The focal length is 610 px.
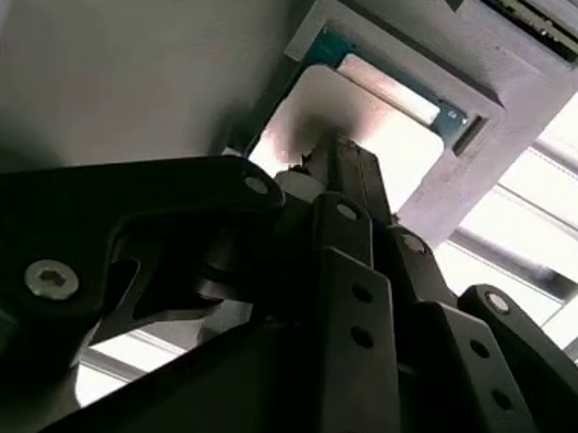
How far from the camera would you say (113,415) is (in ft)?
0.22

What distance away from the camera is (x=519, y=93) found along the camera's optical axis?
0.16 meters

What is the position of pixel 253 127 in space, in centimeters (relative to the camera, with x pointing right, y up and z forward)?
(-1.0, 2.5, 17.2)

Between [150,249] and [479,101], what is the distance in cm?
9.5

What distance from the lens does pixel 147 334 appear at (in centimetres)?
23.0

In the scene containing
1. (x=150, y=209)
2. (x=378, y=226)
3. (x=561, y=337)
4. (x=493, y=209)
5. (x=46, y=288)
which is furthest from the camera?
(x=561, y=337)

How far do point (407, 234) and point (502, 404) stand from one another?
2.01 inches

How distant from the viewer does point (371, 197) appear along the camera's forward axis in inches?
5.60

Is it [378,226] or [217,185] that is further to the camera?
[378,226]

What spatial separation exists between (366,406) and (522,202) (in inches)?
5.37

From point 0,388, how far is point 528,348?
8.6 centimetres

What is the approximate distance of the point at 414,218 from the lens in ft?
0.61

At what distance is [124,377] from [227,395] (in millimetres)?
182

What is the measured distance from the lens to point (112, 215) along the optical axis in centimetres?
9.2

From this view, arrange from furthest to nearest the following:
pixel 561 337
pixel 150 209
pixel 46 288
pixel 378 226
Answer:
pixel 561 337 → pixel 378 226 → pixel 150 209 → pixel 46 288

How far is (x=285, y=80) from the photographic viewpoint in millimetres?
165

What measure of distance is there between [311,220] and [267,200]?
1.1cm

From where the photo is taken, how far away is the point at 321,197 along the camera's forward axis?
12.4cm

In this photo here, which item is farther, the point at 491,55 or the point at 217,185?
the point at 491,55

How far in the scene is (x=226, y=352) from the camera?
0.08 m

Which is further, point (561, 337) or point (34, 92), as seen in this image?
point (561, 337)

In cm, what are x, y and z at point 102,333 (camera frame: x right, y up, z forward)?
(-3.0, -1.9, 9.9)

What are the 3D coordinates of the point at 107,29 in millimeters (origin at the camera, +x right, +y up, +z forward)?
(-48, 50, 160)
